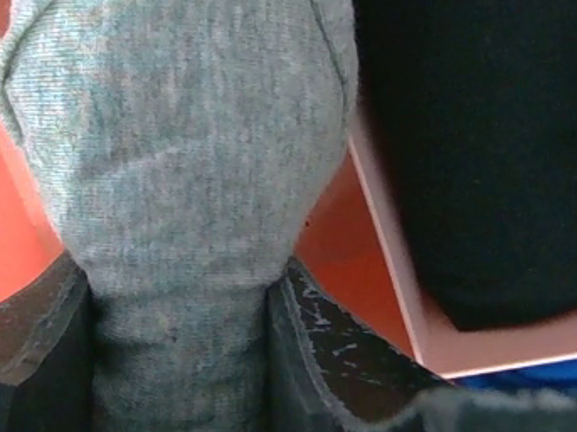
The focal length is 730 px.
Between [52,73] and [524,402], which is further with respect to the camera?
[52,73]

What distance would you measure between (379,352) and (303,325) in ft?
0.036

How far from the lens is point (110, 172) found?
4.03 inches

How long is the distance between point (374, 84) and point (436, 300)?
4.8 centimetres

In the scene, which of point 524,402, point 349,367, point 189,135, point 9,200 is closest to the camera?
point 524,402

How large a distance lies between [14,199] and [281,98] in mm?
148

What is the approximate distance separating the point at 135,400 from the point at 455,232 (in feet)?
0.234

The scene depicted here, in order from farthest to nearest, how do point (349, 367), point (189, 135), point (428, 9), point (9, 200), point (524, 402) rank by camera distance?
point (9, 200)
point (428, 9)
point (189, 135)
point (349, 367)
point (524, 402)

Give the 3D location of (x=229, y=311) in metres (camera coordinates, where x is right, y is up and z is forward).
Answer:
(-0.009, -0.014, 0.110)

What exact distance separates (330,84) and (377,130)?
4.1cm

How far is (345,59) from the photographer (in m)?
0.111

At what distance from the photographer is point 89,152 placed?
0.332 ft

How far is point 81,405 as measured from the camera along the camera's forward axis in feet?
0.311

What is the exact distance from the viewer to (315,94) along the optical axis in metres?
0.109

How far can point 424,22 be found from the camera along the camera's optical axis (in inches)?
5.07

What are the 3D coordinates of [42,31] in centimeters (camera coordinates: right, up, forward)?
(-3.5, 2.6, 9.8)

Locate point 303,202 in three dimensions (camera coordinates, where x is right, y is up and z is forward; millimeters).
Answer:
(2, 2, 115)

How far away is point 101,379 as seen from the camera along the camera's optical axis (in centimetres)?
10.5

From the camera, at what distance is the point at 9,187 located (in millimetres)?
224

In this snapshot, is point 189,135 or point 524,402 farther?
point 189,135

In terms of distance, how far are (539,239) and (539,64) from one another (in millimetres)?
33

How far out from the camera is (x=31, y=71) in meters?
0.100

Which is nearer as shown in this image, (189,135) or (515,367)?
(189,135)
